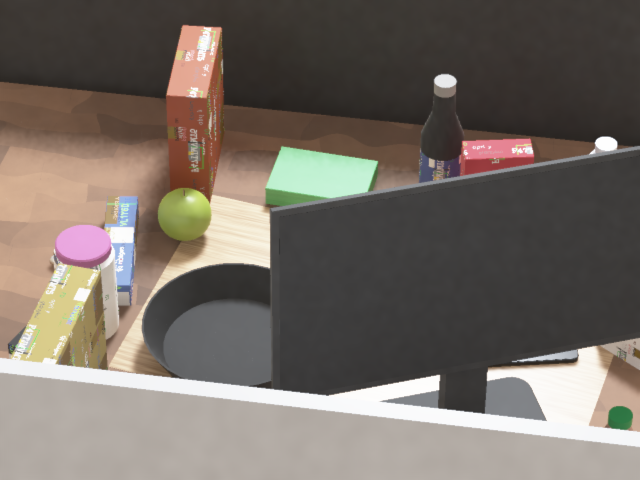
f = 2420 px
The camera sees the bottle at (441, 135) at a depth of 11 feet.
The monitor at (456, 281) lies at roughly 10 feet from the camera.
The camera is separated from the box at (123, 241) by 11 feet.
